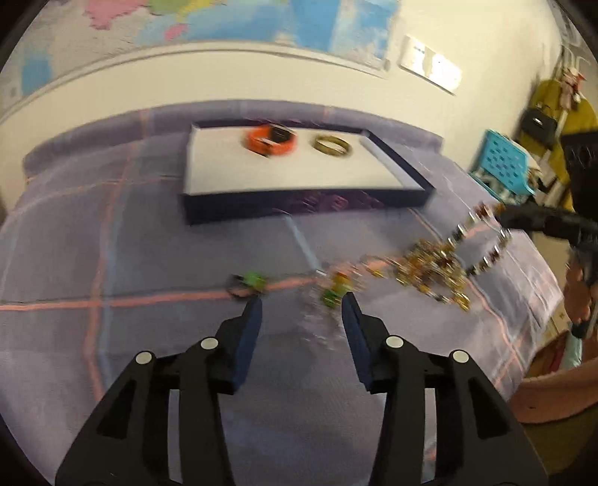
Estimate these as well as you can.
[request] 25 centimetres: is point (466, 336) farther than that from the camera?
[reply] no
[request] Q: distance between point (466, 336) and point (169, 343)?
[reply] 22.8 centimetres
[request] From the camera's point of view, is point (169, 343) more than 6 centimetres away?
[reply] yes
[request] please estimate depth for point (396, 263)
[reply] 19.6 centimetres
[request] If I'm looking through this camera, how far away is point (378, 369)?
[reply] 6.6 centimetres
